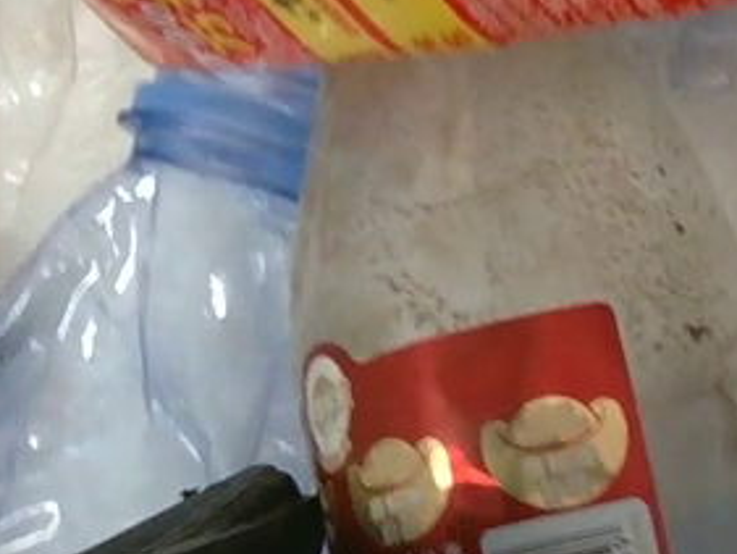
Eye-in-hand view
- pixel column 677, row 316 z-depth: 12.6cm
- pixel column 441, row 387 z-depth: 12.3cm
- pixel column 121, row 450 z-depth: 17.2cm
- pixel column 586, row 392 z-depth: 11.9cm
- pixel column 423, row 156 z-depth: 13.7cm
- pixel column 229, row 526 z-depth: 12.7cm
